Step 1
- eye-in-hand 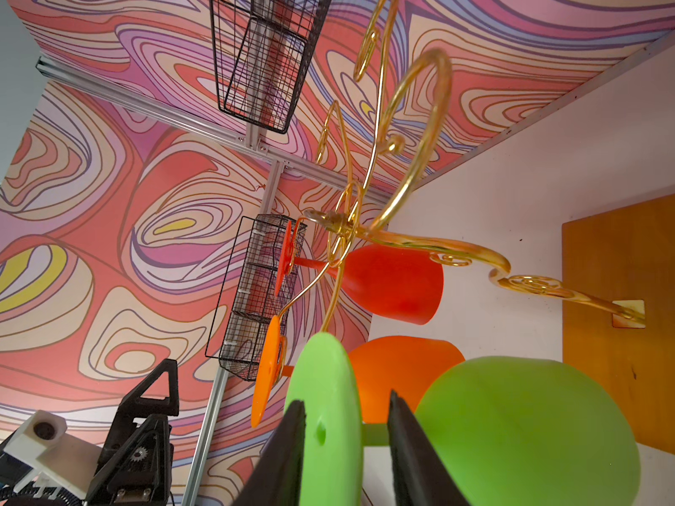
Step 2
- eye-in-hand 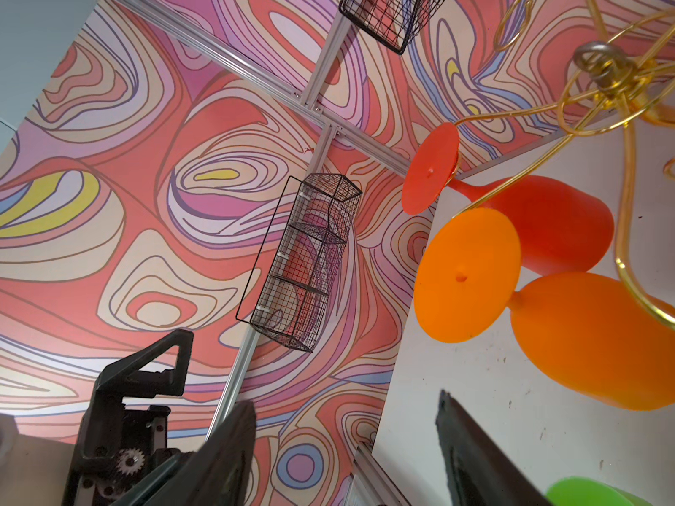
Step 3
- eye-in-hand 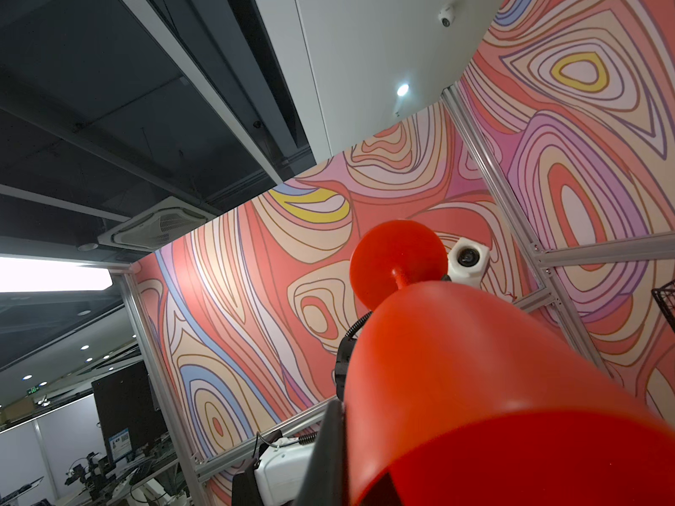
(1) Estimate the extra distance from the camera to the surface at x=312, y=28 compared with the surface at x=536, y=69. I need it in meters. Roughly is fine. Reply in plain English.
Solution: About 1.24 m further away.
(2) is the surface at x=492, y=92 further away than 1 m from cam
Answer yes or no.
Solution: no
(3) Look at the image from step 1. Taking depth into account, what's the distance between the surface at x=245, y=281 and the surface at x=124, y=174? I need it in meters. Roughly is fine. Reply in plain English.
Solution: It's about 0.39 m.
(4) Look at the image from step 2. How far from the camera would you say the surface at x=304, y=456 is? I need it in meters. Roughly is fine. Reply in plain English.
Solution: I'd estimate 0.71 m.
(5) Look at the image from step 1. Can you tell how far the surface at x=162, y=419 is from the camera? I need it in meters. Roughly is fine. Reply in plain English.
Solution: Roughly 0.28 m.
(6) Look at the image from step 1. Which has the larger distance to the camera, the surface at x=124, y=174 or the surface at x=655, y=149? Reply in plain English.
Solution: The surface at x=124, y=174, by depth.
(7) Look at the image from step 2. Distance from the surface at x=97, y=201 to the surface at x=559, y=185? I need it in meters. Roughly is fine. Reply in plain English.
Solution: Looks like 0.79 m.
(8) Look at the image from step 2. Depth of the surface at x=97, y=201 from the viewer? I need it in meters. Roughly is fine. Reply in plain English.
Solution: About 0.60 m.
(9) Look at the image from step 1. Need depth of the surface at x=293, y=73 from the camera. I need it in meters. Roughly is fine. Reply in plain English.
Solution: About 0.55 m from the camera.
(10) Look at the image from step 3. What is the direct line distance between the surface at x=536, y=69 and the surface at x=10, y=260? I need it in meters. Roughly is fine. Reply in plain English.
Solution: It comes to 1.05 m.
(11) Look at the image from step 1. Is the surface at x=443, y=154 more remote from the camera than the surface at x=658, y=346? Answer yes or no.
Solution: yes
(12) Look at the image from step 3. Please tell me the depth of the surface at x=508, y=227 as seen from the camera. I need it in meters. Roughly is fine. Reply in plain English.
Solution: It's 0.75 m away.
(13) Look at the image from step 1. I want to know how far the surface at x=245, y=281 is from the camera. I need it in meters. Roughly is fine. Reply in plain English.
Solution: About 0.77 m from the camera.
